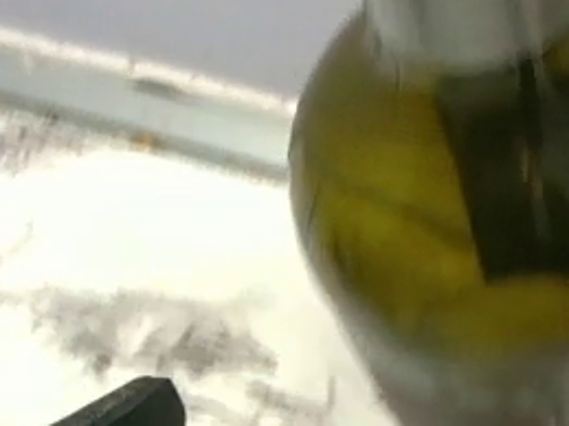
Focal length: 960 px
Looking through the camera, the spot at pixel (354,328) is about 6.4 inches away.
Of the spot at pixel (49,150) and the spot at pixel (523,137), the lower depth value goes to the spot at pixel (523,137).
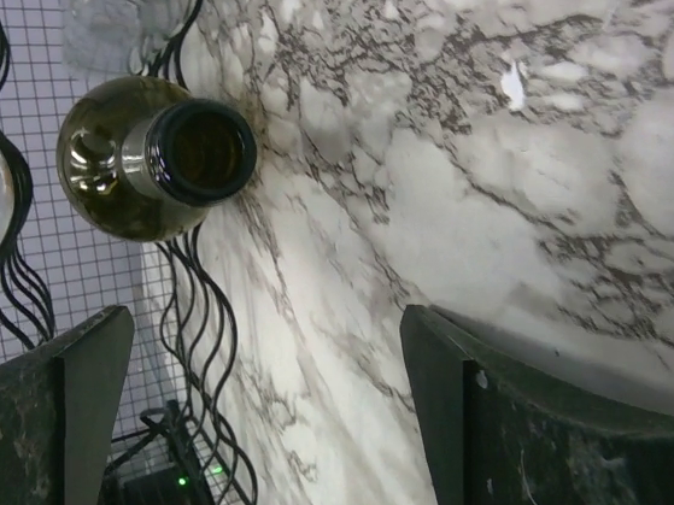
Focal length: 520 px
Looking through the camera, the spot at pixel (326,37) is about 6.9 inches away.
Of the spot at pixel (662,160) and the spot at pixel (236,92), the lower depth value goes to the spot at pixel (662,160).
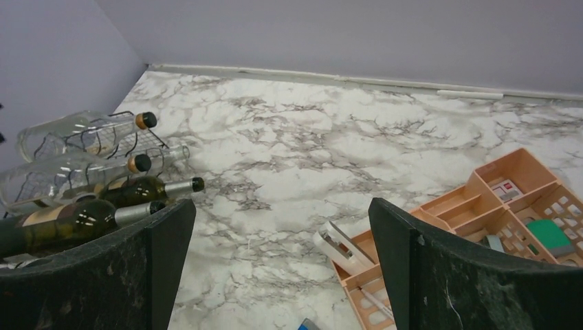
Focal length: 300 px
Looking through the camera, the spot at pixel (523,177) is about 17.3 inches away.
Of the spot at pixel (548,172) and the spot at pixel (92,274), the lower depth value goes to the spot at pixel (92,274).
